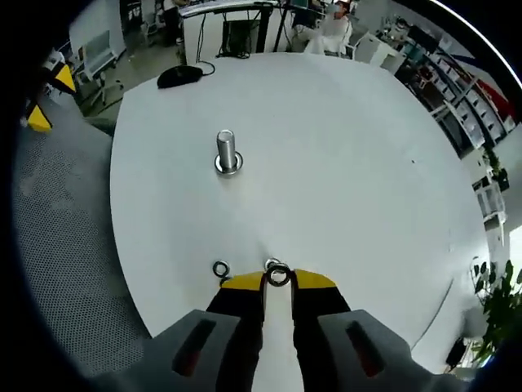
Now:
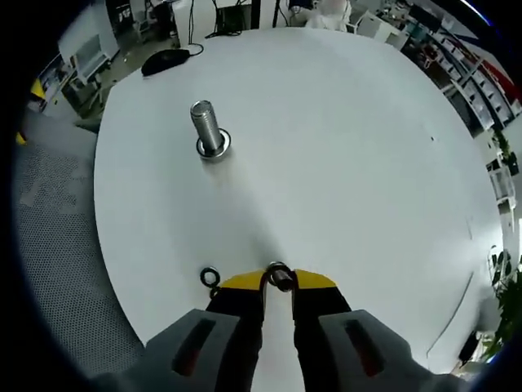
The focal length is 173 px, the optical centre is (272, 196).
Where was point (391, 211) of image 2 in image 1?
[369, 225]
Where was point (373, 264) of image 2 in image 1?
[353, 266]
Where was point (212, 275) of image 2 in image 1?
[222, 267]
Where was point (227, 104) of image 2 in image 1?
[238, 127]
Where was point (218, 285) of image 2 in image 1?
[226, 276]
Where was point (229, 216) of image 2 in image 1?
[238, 222]
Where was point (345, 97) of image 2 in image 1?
[337, 126]
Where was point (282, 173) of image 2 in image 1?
[281, 191]
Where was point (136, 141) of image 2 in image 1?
[154, 150]
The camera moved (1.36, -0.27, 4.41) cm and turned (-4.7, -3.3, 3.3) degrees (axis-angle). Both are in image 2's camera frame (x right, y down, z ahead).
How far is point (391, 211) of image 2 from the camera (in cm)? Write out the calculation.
Same point in image 1: (369, 225)
Lens distortion: too large to triangulate
Depth ≈ 17.4 cm
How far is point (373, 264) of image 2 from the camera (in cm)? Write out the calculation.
Same point in image 1: (353, 266)
Lens distortion: too large to triangulate
Depth ≈ 15.4 cm
